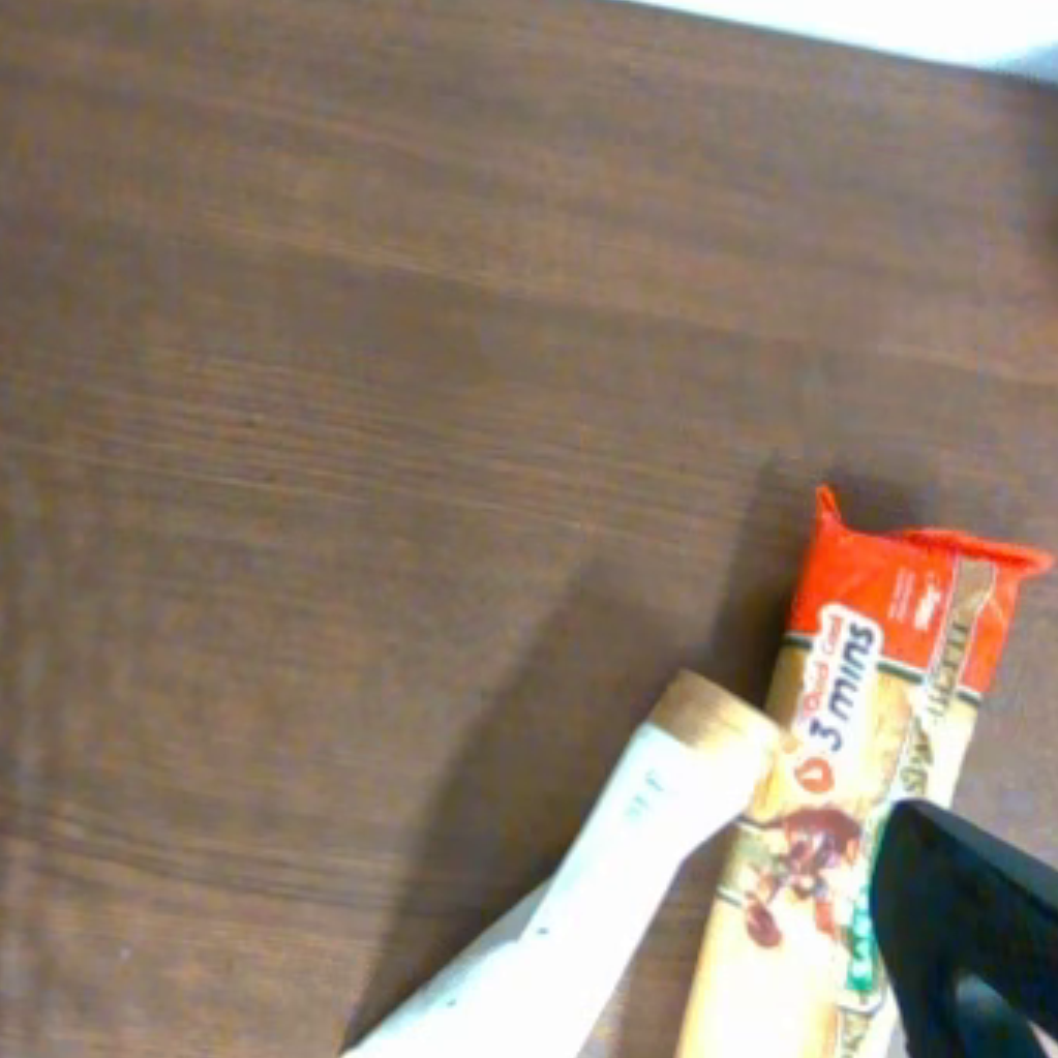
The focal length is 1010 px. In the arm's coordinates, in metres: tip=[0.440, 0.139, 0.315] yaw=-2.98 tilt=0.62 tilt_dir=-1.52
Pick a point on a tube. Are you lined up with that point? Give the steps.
Tube: pixel (510, 1006)
Spot straight below the gripper: (321, 712)
Error right in the image ≈ 0.077 m
Error up in the image ≈ -0.115 m
Image right, in the arm's axes = (cos(yaw), sin(yaw)) = (cos(-2.98), sin(-2.98)) = (-0.987, -0.161)
Image up, in the arm's axes = (-sin(yaw), cos(yaw)) = (0.161, -0.987)
Move = error right × image right + error up × image up = 0.077 × (-0.987, -0.161) + (-0.115) × (0.161, -0.987) = (-0.095, 0.101) m
Goal = tip + move = (0.440, 0.139) + (-0.095, 0.101) = (0.345, 0.240) m
Length of the move = √((-0.095)² + 0.101²) = 0.139 m
Lined up (within 0.02 m)? 0.139 ≥ 0.02, so no
